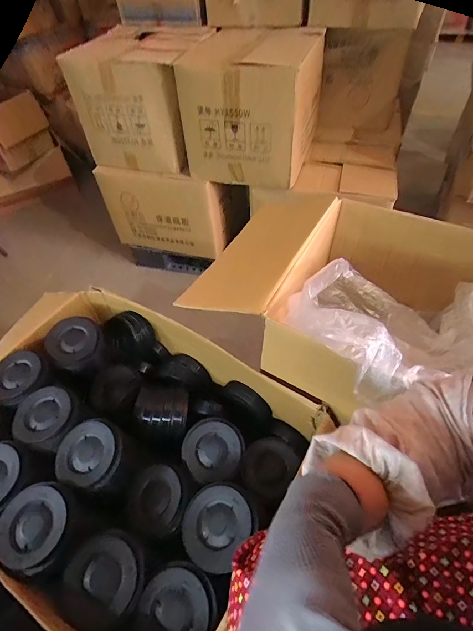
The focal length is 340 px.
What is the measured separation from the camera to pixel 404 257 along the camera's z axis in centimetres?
89.6

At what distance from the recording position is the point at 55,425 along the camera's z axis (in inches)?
24.91

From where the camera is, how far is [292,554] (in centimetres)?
21.5

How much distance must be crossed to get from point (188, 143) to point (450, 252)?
3.443 feet

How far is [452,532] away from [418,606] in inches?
3.66

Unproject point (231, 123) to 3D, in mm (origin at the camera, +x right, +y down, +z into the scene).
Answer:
(-18, -726, 1293)

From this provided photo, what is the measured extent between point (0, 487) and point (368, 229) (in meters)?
0.945

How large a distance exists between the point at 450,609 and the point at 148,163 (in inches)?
63.98

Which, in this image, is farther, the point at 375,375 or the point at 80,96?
the point at 80,96

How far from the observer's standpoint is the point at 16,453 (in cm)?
60.5

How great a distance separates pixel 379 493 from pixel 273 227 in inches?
62.26

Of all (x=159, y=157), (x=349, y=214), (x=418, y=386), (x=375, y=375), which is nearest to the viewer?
(x=418, y=386)

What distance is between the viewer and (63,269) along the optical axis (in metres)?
2.186

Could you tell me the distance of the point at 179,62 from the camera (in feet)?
3.847

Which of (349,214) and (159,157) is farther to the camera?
(159,157)

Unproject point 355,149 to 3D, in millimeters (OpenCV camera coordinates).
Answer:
(623, -863, 1784)

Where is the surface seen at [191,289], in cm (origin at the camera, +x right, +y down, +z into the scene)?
(-26.8, -15.3, 202.8)

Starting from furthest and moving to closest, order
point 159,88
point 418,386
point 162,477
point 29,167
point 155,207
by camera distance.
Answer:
1. point 29,167
2. point 155,207
3. point 159,88
4. point 162,477
5. point 418,386

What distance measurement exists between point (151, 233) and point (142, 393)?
119.1cm

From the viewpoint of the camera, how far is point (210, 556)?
20.54 inches

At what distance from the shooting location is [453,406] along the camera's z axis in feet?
1.026

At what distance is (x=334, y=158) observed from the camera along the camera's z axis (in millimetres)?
1729
